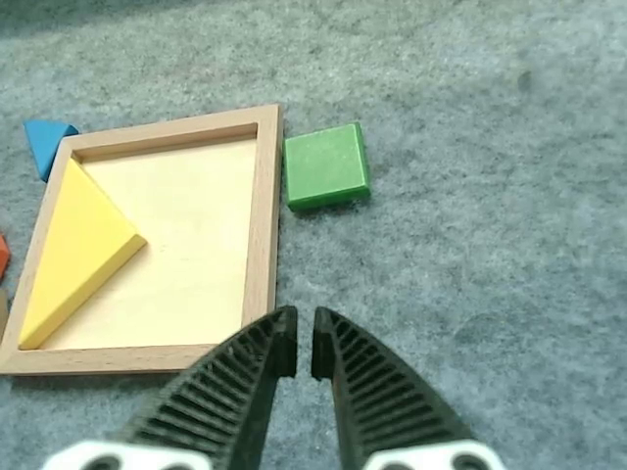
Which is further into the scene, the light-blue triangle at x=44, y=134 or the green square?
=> light-blue triangle
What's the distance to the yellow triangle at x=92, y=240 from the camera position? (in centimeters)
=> 19.7
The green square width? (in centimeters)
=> 3.4
